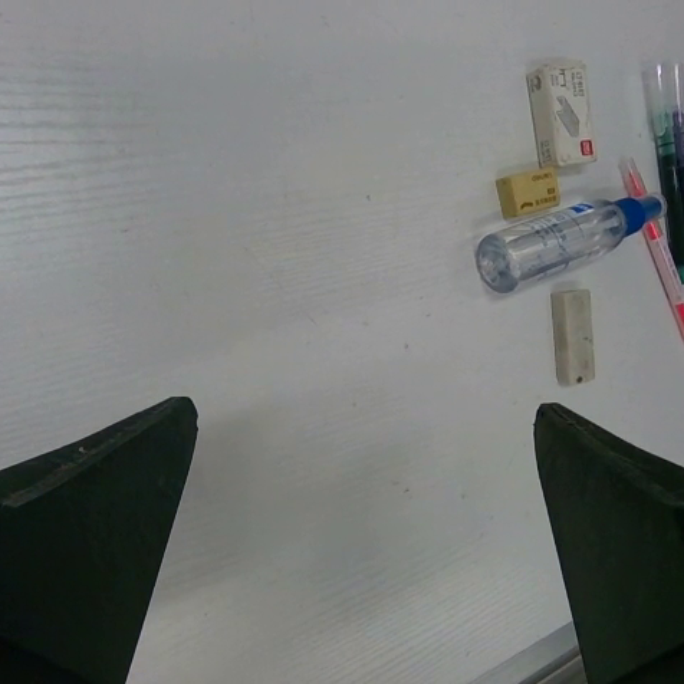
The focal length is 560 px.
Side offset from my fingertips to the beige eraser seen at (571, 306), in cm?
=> right by 11.2 centimetres
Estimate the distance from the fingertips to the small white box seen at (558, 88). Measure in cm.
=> 24.2 centimetres
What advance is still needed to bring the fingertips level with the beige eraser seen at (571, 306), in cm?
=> 14.0 centimetres
